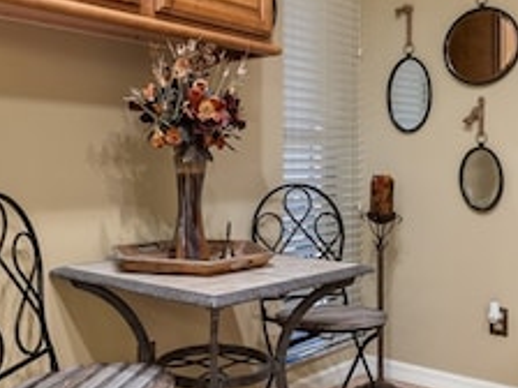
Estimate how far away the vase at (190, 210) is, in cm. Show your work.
Endpoints: (190, 149), (188, 259)
Real size ≈ 34.6 cm
Size in pixels = sqrt((190 - 188)^2 + (259 - 149)^2) = 110 px
Focal length ≈ 650 px
Distance = focal length * real size / size in pixels = 650 * 34.6 / 110 = 204.5 cm
